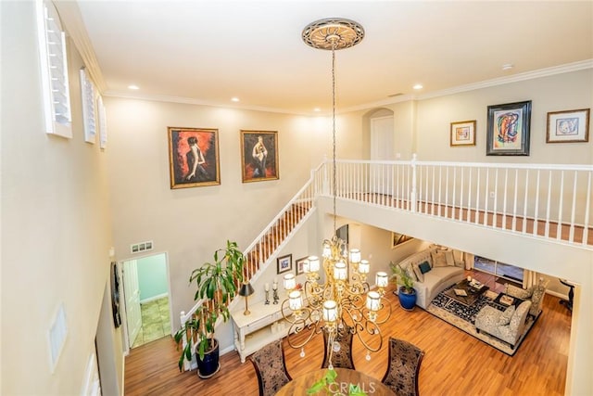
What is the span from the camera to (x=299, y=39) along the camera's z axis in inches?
121

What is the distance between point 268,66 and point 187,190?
3375 mm

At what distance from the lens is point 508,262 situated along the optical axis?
367cm

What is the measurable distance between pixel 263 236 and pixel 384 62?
3.98 meters

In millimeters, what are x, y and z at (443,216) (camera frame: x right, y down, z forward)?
(2356, 297, 4480)

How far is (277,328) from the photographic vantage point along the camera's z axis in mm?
5938

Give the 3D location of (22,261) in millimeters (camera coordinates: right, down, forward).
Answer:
(-1109, 259, 1132)

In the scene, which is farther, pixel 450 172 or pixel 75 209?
pixel 450 172

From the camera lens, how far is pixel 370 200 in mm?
5973

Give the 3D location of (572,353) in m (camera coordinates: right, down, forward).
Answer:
(3.53, 1.99, 3.57)

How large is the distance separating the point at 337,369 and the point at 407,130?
16.9 feet

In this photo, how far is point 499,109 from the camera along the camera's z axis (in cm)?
516

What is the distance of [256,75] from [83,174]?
8.94 ft

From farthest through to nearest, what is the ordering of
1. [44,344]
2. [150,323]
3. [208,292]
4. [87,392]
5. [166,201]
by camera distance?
[150,323]
[166,201]
[208,292]
[87,392]
[44,344]

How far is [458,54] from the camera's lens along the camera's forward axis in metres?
3.71

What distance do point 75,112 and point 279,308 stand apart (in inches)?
190

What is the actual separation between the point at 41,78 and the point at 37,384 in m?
1.46

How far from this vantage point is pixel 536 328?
238 inches

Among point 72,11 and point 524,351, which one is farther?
point 524,351

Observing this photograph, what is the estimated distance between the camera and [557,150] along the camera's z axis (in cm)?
461

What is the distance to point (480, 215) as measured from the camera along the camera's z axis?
4.79 meters

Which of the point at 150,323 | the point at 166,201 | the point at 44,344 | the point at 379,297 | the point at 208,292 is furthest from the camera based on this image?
the point at 150,323
